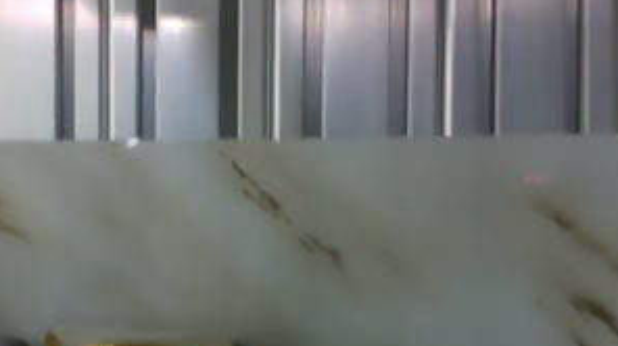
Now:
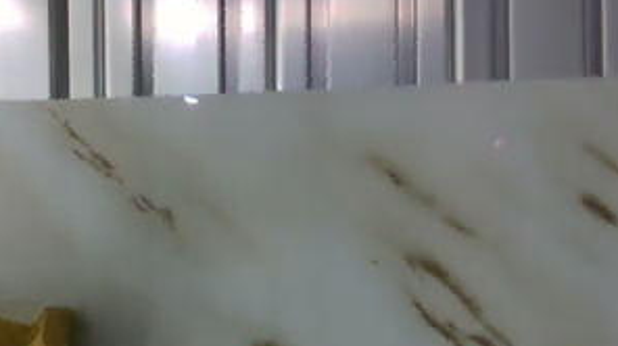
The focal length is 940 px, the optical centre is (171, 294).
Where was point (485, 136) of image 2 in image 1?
out of view
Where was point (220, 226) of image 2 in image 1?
[386, 265]
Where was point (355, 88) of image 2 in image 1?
[522, 135]
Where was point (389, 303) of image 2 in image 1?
[552, 344]
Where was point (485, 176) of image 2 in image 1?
out of view
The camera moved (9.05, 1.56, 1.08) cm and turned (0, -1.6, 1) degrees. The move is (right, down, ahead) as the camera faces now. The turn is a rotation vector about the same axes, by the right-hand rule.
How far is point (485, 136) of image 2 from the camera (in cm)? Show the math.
Match in image 1: out of view, so can't triangulate
Estimated depth ≈ 41.5 cm
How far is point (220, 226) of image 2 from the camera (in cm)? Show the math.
Match in image 1: (386, 265)
Lens distortion: small
Corrected for the turn = (386, 265) rotated by (0, 1.6, -1) degrees = (413, 261)
Shift in x = 413 − 220 = 193 px
Pixels from centre = 413 − 171 = 242 px
Depth = (focal length × move right − pixels from centre × move ahead) / shift = (940 × 9.05 − 242 × 1.08) / 193 = (8507 − 261.36) / 193 = 8245.64 / 193 = 42.7 cm
